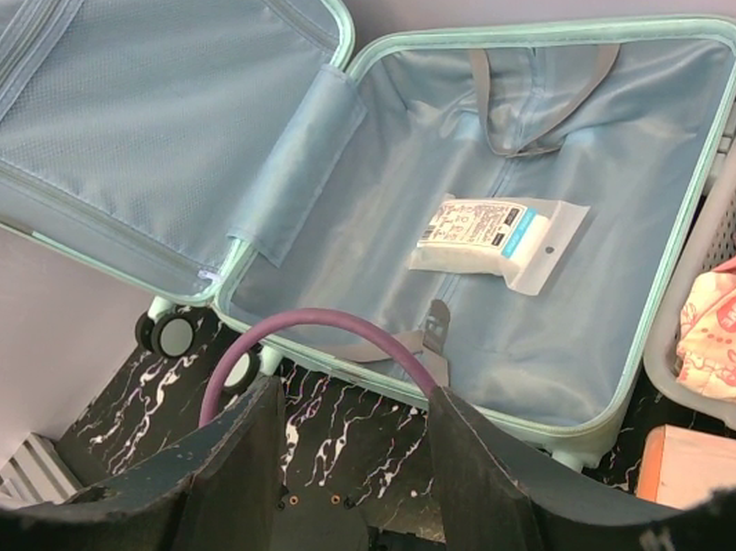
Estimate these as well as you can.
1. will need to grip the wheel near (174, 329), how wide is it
approx. 53 mm
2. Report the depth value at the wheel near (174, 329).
approx. 639 mm
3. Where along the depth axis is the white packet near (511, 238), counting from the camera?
approx. 519 mm
